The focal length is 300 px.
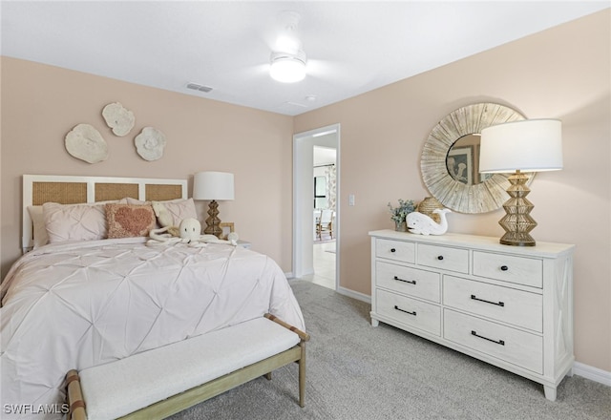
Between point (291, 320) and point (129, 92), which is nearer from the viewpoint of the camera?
point (291, 320)

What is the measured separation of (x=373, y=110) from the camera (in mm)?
3375

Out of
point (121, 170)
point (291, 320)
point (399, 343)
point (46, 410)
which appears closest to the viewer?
point (46, 410)

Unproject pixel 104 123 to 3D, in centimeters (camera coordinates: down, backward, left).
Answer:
(-87, -307, 203)

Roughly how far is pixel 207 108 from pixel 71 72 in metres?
1.33

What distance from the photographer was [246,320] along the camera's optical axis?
193cm

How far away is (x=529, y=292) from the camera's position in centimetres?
187

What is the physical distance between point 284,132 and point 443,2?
2.82 m

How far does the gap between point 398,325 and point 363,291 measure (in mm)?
922

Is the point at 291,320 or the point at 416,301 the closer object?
the point at 291,320

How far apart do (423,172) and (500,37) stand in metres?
1.17

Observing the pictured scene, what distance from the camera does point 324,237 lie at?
890 cm

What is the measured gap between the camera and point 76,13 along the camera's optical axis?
2002 millimetres

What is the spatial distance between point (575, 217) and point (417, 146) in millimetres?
1351

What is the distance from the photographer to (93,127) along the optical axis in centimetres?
300

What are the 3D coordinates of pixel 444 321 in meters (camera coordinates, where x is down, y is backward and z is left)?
(0.84, -2.29, -1.05)

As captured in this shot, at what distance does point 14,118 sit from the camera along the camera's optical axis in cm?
266

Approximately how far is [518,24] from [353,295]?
9.51 feet

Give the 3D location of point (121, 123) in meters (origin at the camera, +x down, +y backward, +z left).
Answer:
(-0.89, -3.13, 1.89)

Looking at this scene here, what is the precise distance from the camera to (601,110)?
6.40 feet

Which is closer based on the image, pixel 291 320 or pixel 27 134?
pixel 291 320

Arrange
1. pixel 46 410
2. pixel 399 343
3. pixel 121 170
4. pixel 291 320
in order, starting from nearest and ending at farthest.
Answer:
pixel 46 410
pixel 291 320
pixel 399 343
pixel 121 170

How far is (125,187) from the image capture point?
3.17 m
